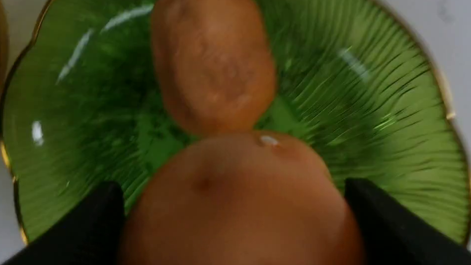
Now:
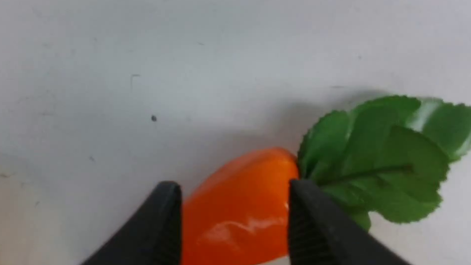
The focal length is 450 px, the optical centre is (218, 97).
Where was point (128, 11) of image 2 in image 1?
out of view
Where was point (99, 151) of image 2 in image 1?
out of view
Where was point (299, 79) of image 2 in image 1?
out of view
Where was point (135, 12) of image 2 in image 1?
out of view
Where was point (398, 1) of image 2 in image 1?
out of view
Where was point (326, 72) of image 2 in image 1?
out of view
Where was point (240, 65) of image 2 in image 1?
out of view
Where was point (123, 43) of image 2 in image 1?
out of view
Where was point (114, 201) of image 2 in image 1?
out of view
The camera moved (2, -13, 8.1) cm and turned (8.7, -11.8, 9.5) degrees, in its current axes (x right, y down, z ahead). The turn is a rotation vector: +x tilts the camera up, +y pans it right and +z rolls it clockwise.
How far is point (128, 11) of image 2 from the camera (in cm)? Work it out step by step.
Match in image 1: out of view, so can't triangulate
Depth: about 23.0 cm
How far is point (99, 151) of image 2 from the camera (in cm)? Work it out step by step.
Match in image 1: out of view, so can't triangulate
Depth: about 23.7 cm
